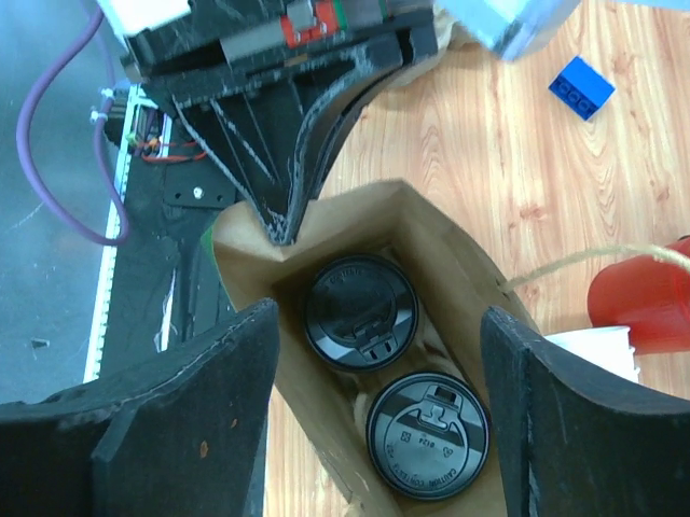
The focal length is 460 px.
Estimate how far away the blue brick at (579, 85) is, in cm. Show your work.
Physical size: about 6.3 cm
Edges: (562, 71), (602, 106)
Apparent size = sqrt((602 - 562)^2 + (106 - 71)^2) = 53 px
Distance = focal length * physical size / apparent size = 460 * 6.3 / 53 = 54.7 cm
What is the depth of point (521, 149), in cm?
55.5
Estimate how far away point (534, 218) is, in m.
0.535
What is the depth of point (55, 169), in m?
0.453
